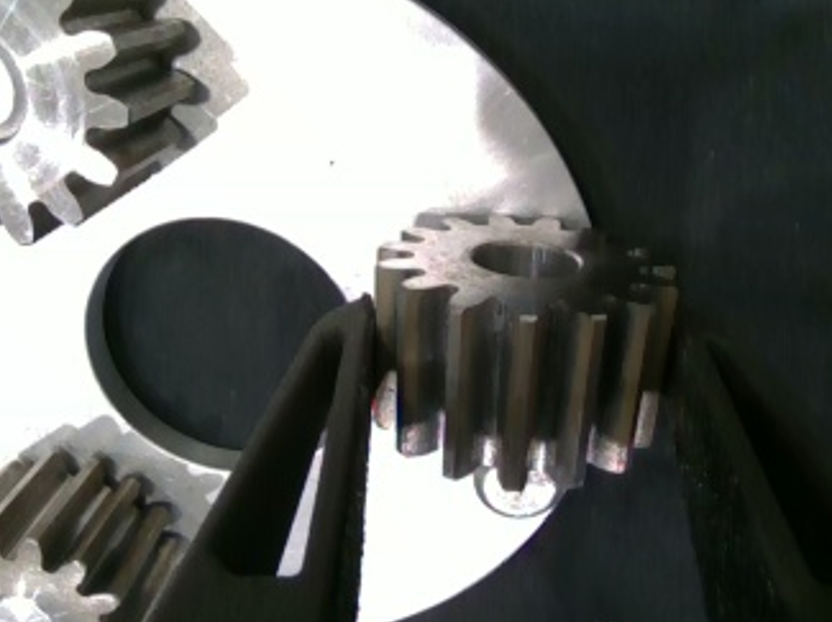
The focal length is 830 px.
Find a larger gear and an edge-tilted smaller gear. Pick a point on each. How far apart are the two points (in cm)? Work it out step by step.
Larger gear: pixel (6, 83), depth ≈ 10.1 cm
Edge-tilted smaller gear: pixel (526, 313), depth ≈ 10.5 cm
Offset in the image plane ≈ 7.0 cm
Depth offset = 10.5 - 10.1 = 0.4 cm
Straight-line distance = √(offset in the image plane² + depth offset²) = √(7.0² + 0.4²) = 7.0 cm
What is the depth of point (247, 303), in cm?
15.2
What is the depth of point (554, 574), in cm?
17.8
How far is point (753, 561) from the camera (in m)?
0.083
